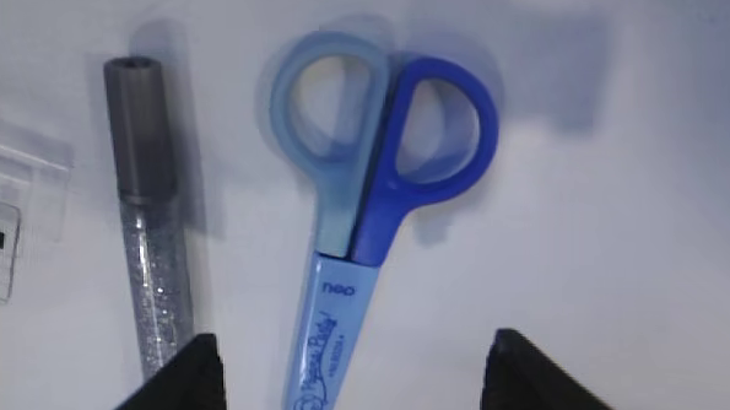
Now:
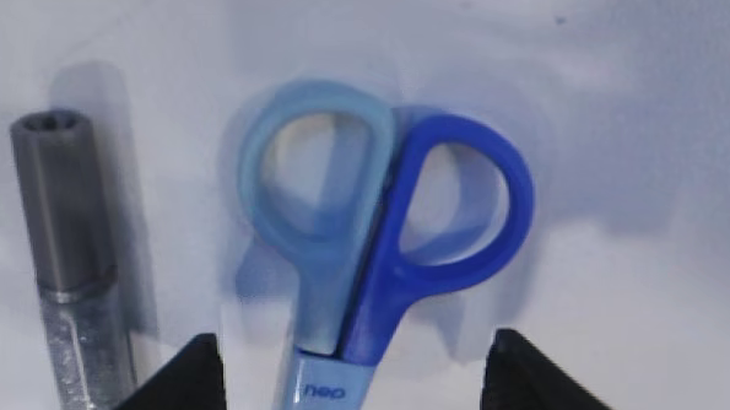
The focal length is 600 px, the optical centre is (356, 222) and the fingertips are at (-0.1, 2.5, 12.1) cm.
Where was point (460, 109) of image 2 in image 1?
[440, 53]
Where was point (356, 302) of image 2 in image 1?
[363, 213]
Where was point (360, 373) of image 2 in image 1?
[367, 273]
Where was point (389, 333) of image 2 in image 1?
[390, 239]
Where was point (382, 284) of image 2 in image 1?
[383, 198]
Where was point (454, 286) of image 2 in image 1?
[440, 197]
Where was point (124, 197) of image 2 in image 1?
[183, 128]
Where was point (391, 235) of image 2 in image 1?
[388, 158]
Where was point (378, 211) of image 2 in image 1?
[378, 138]
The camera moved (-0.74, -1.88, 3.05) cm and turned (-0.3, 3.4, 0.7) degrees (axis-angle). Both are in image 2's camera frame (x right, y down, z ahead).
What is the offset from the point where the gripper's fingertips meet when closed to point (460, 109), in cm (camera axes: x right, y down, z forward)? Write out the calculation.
Same point in image 1: (440, 53)
Lens distortion: small
With the camera's turn undone = (440, 53) rotated by (0.3, -3.4, -0.7) degrees = (402, 50)
Parallax in y = 50 − 109 = -59 px
Pixels from centre = 50 − 222 = -172 px
Depth = (focal length × move down − pixels from centre × move ahead) / parallax = (600 × (-1.88) − (-172) × 3.05) / (-59) = (-1128 − (-524.6)) / (-59) = -603.4 / (-59) = 10.2 cm
Right of the camera = (x − centre x) × depth / focal length = (460 − 356) × 10.2 / 600 = 1.8 cm
Down from the camera = (y − centre y) × depth / focal length = (109 − 222) × 10.2 / 600 = -1.9 cm
From the fingertips = (right, down, depth) − fingertips = (1.8, -1.9, 10.2) − (-0.1, 2.5, 12.1) = (1.9, -4.4, -1.9) cm
Between the fingers? no
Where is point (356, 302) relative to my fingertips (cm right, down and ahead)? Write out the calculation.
Same point in image 1: (363, 213)
Lens distortion: small
With the camera's turn undone = (363, 213) rotated by (0.3, -3.4, -0.7) degrees = (327, 210)
Parallax in y = 210 − 302 = -92 px
Pixels from centre = 210 − 222 = -12 px
Depth = (focal length × move down − pixels from centre × move ahead) / parallax = (600 × (-1.88) − (-12) × 3.05) / (-92) = (-1128 − (-36.6)) / (-92) = -1091.4 / (-92) = 11.9 cm
Right of the camera = (x − centre x) × depth / focal length = (356 − 356) × 11.9 / 600 = 0.0 cm
Down from the camera = (y − centre y) × depth / focal length = (302 − 222) × 11.9 / 600 = 1.6 cm
From the fingertips = (right, down, depth) − fingertips = (0.0, 1.6, 11.9) − (-0.1, 2.5, 12.1) = (0.1, -0.9, -0.2) cm
Between the fingers? maybe
